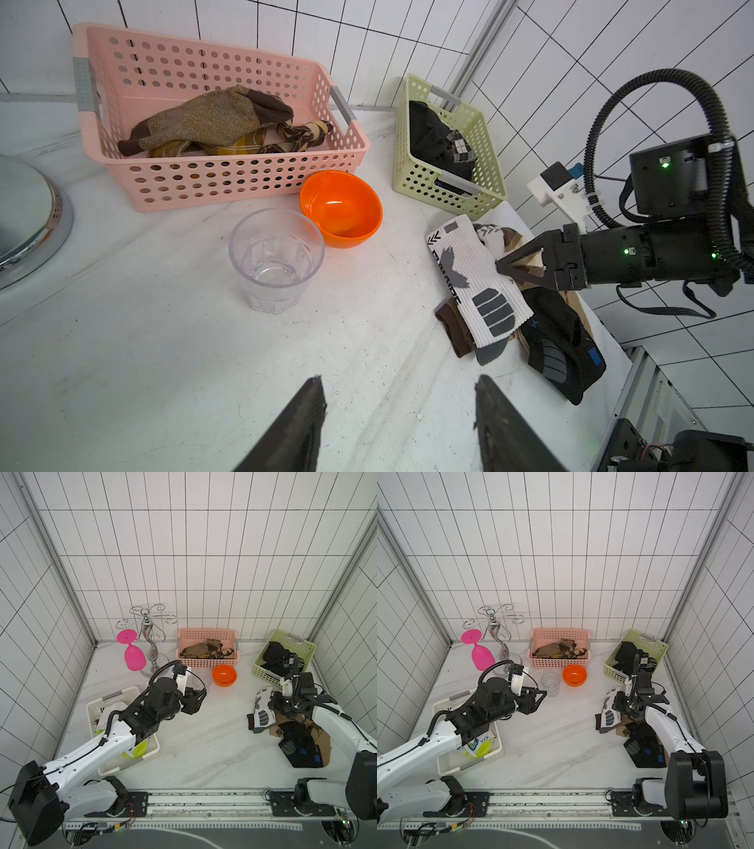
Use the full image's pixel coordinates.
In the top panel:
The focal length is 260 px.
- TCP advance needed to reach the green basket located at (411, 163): 37.9 cm.
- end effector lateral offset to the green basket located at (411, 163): Right by 3.7 cm.
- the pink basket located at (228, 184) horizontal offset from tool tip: Left by 19.8 cm.
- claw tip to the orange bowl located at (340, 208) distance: 31.9 cm.
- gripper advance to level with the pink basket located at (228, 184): 25.4 cm.
